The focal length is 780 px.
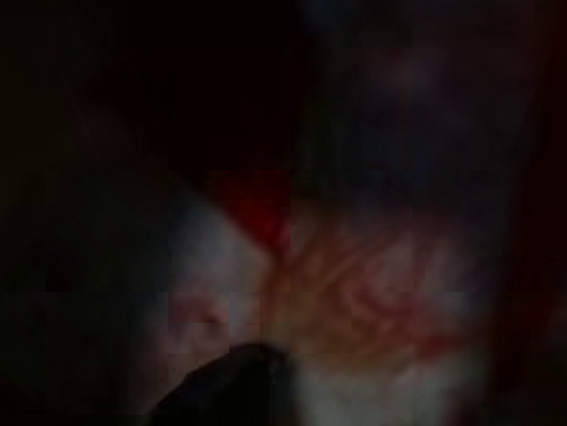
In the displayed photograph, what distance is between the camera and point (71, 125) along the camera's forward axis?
0.372ft

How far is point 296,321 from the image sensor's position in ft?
0.357

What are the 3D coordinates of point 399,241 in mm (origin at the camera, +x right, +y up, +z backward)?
(16, -4, -106)

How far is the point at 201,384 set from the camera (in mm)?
95

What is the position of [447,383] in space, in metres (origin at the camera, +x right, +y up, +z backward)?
(0.022, -0.023, -0.103)

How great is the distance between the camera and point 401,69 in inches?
4.16

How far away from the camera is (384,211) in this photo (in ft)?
0.349

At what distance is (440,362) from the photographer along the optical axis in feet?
0.339

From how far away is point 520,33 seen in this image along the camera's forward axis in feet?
0.336

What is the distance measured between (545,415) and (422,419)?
0.054ft

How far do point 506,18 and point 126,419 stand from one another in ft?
0.246

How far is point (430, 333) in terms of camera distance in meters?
0.104

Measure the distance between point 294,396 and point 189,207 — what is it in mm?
30

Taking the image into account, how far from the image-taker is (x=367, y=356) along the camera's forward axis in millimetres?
106

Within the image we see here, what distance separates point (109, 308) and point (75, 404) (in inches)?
0.54

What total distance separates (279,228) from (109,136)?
0.087ft

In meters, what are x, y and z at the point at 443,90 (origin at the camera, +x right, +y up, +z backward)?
(0.022, 0.017, -0.104)

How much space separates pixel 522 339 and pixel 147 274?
52 mm
